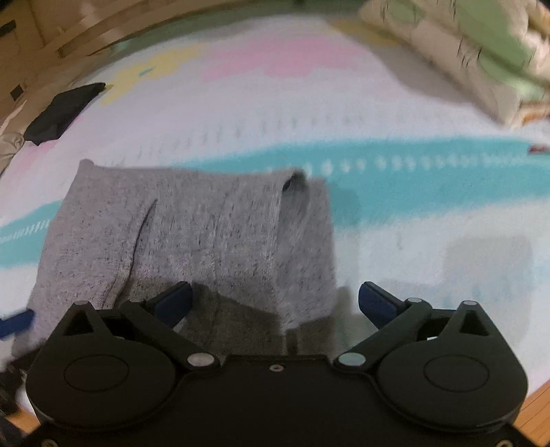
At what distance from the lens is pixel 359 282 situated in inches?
6.46

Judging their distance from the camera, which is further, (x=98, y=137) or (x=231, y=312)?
(x=98, y=137)

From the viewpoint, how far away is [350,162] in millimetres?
228

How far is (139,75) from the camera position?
1.692ft

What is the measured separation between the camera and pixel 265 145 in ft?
0.848

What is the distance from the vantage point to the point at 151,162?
27.7 cm

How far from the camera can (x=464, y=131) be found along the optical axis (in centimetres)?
23.7

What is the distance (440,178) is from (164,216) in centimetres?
24.6

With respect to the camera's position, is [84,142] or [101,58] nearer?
[84,142]

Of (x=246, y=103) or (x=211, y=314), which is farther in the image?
(x=246, y=103)

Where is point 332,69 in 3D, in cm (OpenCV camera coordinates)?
(8.8, -25.5, 35.1)

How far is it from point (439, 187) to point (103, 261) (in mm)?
299

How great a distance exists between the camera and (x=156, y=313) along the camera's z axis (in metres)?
0.091

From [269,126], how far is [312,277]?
0.639ft

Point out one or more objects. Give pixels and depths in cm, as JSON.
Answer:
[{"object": "mat", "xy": [413, 241], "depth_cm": 17.4}]

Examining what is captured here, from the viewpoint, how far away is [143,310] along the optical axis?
78 millimetres

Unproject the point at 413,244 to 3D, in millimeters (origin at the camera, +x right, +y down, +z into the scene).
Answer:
(102, 13, 173)

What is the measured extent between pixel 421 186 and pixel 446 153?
0.224 feet
